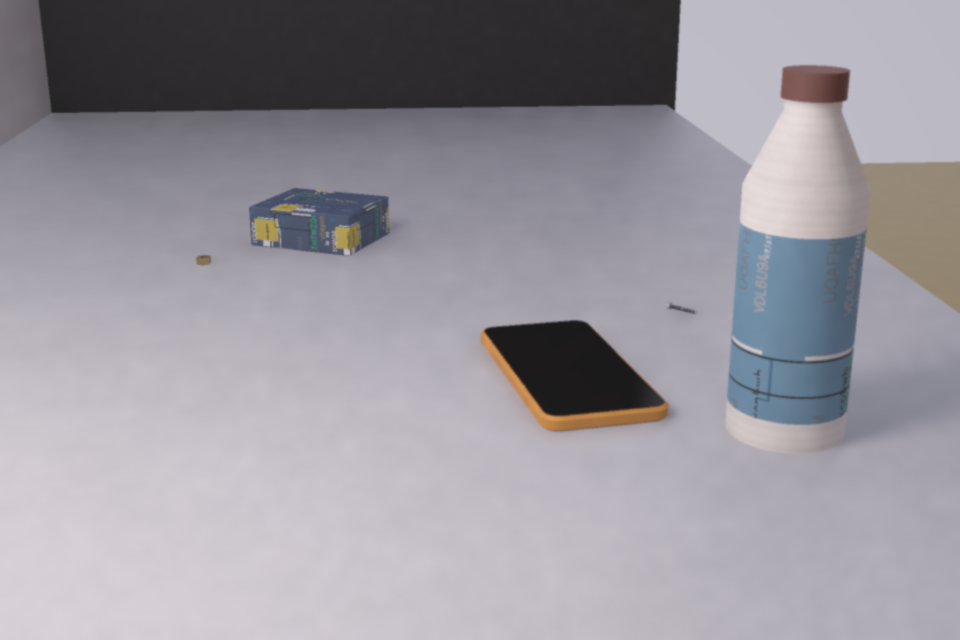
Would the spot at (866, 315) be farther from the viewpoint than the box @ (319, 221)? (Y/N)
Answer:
N
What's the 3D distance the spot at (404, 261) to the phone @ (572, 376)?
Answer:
27.1 cm
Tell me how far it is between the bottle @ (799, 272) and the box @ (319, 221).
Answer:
44.5 cm
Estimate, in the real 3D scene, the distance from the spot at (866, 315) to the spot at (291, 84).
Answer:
94.4 cm
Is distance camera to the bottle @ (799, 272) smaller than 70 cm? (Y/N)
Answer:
Y
